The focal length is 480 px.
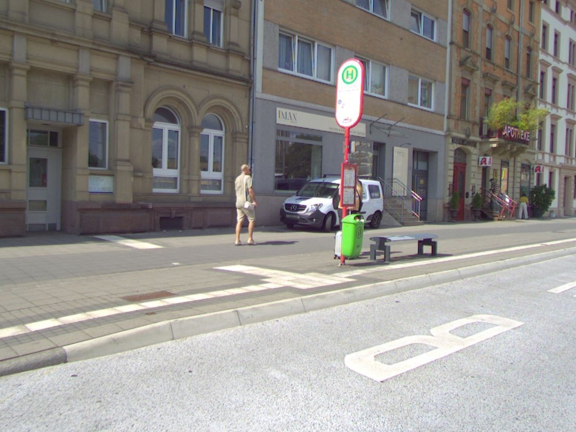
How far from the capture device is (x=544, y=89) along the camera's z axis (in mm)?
36672

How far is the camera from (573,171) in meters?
40.7

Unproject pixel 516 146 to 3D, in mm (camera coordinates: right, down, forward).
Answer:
(13767, -4098, 30319)

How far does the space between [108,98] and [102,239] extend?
3.94 m

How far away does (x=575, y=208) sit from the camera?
4125 centimetres

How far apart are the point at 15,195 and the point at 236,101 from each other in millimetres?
7671

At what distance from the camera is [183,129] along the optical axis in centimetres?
1473

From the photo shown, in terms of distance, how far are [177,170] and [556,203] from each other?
33.9m

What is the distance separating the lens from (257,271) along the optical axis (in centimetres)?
762

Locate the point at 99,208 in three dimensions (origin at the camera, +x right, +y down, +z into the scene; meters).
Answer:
(-4.93, -0.20, 12.11)

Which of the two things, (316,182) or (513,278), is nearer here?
(513,278)

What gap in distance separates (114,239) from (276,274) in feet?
18.8

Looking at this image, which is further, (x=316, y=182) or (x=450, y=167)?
(x=450, y=167)

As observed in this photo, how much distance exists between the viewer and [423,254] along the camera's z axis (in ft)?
34.7

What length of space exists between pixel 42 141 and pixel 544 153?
35133mm

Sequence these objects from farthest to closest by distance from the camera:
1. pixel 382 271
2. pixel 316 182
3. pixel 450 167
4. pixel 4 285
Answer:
pixel 450 167 → pixel 316 182 → pixel 382 271 → pixel 4 285

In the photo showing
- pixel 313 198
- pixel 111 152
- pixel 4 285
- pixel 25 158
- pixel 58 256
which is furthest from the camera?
pixel 313 198

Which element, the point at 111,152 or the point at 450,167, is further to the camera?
the point at 450,167

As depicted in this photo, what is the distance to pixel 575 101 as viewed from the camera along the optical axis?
133 feet

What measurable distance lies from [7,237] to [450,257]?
9.80 m

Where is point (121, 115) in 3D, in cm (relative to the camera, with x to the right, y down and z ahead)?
(-446, -258, 1239)

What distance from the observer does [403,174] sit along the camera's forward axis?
23.1m

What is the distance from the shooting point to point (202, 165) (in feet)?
57.7
